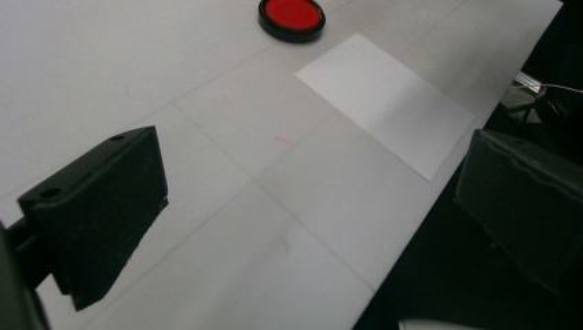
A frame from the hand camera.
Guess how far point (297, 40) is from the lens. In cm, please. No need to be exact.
approximately 29 centimeters
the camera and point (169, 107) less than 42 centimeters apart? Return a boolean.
true
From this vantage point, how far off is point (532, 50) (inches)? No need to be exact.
approximately 15 inches
